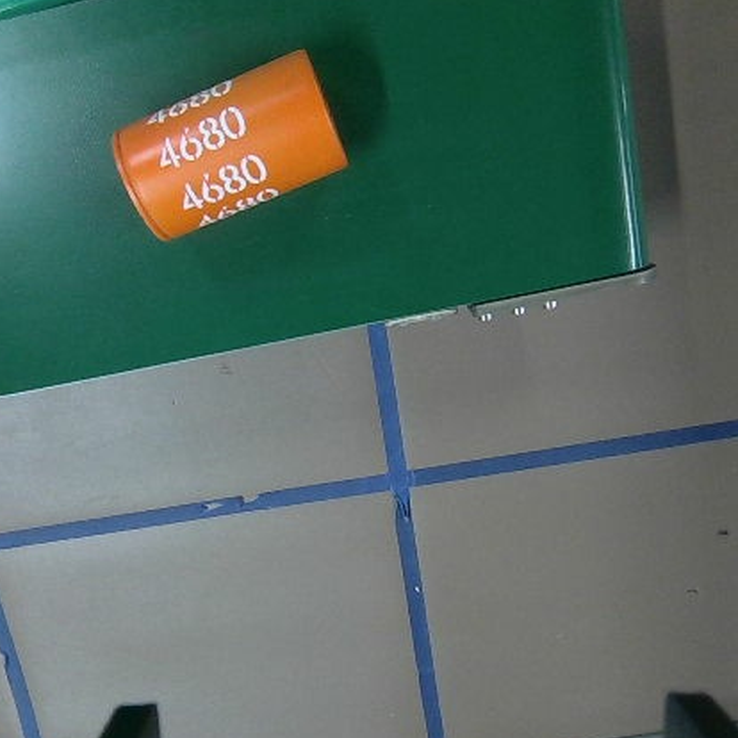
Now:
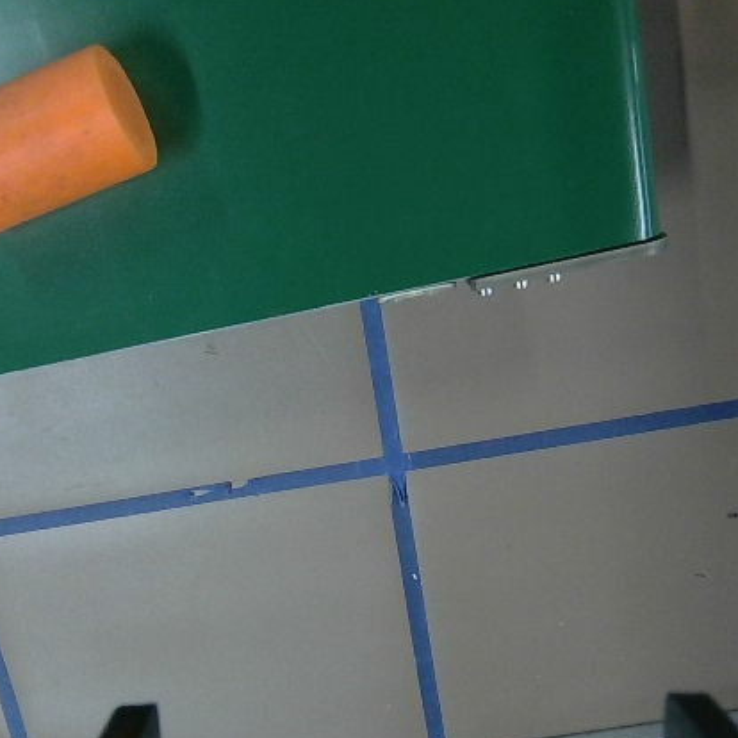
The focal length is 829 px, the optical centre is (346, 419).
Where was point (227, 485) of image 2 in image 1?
[238, 500]
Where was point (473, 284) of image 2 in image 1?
[474, 310]
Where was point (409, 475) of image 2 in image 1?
[412, 491]
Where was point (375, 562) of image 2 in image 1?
[379, 575]
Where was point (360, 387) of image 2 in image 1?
[367, 407]
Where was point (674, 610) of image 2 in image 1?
[668, 624]
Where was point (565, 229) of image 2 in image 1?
[560, 259]
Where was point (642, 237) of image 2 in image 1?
[632, 268]
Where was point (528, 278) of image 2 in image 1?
[526, 305]
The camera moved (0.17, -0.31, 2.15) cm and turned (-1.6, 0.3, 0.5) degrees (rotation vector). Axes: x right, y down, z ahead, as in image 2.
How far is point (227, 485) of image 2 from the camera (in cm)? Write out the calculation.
Match in image 1: (238, 500)
Lens distortion: small
Corrected for the turn = (238, 500) rotated by (1.6, -0.3, -0.5) degrees = (234, 478)
Parallax in x = 234 - 227 = 7 px, too small to triangulate
Depth by eye ~ 44.5 cm
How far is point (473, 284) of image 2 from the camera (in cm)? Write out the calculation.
Match in image 1: (474, 310)
Lens distortion: small
Corrected for the turn = (474, 310) rotated by (1.6, -0.3, -0.5) degrees = (469, 285)
Parallax in x = 469 - 473 = -4 px, too small to triangulate
Depth by eye ~ 33.9 cm
